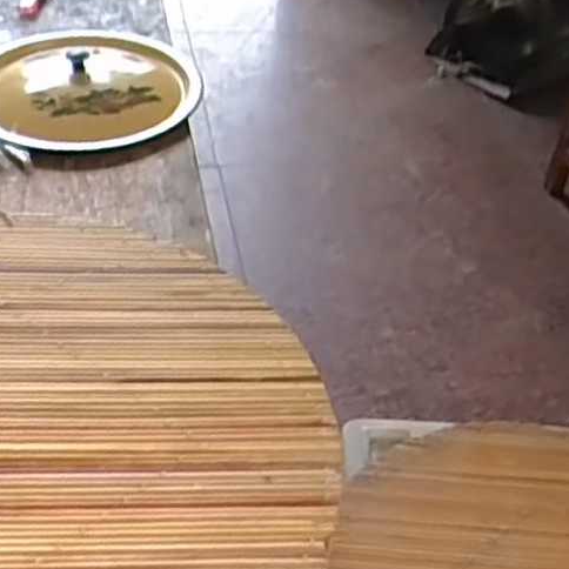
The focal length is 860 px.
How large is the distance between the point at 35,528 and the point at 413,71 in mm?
1529

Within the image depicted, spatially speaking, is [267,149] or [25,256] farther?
[267,149]

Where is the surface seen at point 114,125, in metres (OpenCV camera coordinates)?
(-0.156, -0.145, 0.779)

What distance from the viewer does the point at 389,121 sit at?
168.7cm

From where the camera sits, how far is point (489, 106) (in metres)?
1.662

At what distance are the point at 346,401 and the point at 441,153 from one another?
602mm

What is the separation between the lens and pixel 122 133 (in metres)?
0.779

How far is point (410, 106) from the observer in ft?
5.618

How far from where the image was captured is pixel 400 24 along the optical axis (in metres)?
1.894

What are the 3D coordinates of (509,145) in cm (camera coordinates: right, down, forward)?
(40.4, -25.1, 157.3)

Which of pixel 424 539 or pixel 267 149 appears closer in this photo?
pixel 424 539

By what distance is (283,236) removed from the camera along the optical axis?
4.668 feet

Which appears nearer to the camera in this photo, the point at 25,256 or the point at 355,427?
the point at 25,256

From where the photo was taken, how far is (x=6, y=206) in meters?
0.696

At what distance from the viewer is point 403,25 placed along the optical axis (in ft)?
6.188

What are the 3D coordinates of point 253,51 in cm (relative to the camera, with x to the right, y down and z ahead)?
(-6.9, -50.5, 186.8)

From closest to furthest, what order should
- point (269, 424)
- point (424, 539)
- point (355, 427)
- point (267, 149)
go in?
point (269, 424) < point (424, 539) < point (355, 427) < point (267, 149)

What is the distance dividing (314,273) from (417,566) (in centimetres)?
70.7

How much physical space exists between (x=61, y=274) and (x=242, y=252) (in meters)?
0.774

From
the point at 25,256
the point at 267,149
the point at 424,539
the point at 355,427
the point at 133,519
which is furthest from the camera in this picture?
the point at 267,149

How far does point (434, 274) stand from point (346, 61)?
0.739 meters

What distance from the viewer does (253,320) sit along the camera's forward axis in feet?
1.959

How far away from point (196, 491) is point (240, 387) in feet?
0.285
